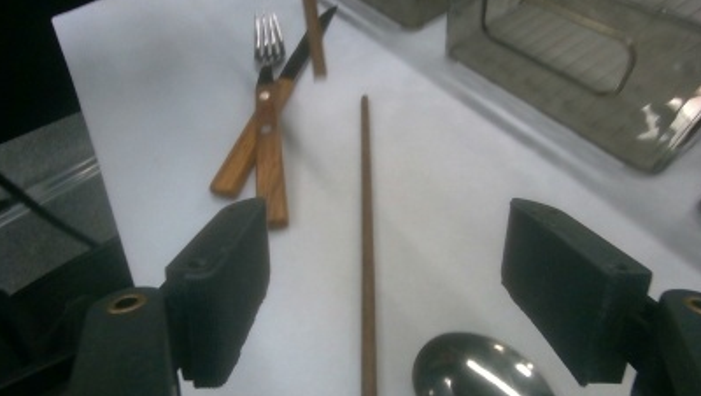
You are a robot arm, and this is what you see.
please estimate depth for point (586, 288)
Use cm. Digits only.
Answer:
7.2
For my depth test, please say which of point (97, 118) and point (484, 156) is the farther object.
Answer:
point (97, 118)
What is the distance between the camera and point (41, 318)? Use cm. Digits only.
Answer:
31.5
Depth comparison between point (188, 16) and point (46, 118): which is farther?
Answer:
point (46, 118)
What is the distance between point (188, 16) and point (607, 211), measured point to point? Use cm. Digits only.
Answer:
36.5
